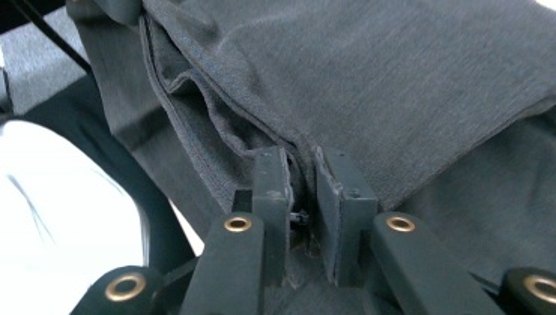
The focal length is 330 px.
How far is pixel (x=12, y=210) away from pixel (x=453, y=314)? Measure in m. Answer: 0.279m
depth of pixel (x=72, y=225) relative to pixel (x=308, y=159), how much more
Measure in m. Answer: 0.116m
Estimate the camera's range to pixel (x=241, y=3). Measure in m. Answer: 0.222m
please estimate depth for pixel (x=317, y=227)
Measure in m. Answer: 0.096m
